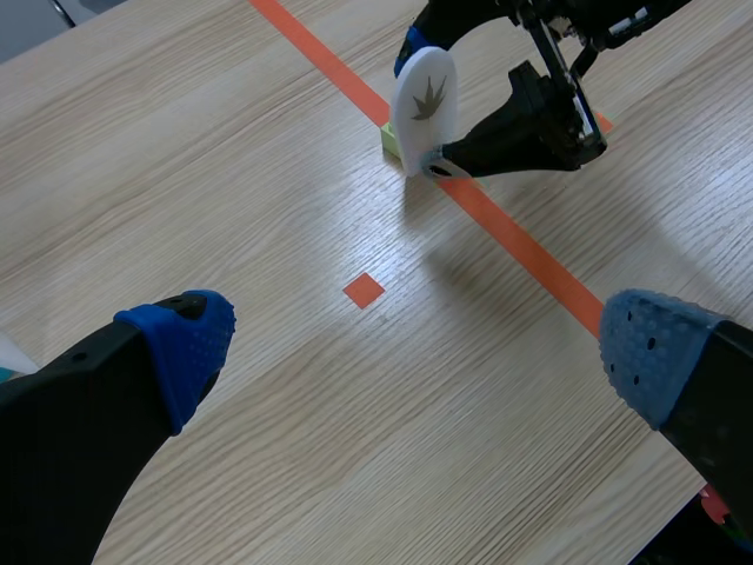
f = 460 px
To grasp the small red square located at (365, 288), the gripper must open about 1.9 cm.
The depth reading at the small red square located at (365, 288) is 30.6 cm.
